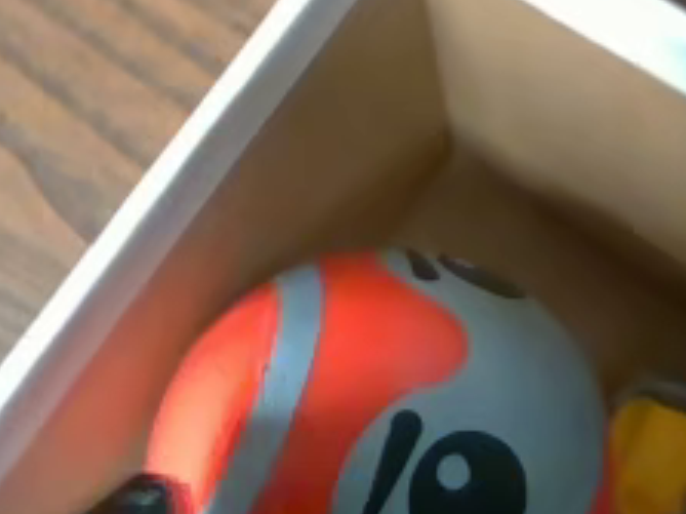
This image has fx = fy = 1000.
Checking the spot at <152, 278> against the spot at <75, 223>, the one with less depth is the spot at <152, 278>.
Going straight from the spot at <75, 223> to the spot at <435, 300> covers 4.6 inches.
The spot at <435, 300> appears at a camera distance of 4.5 inches.
The estimated depth of the spot at <573, 475> from the camera is 4.3 inches.
The spot at <275, 392> appears at a camera distance of 4.2 inches.
The spot at <241, 226> is at a depth of 4.8 inches.
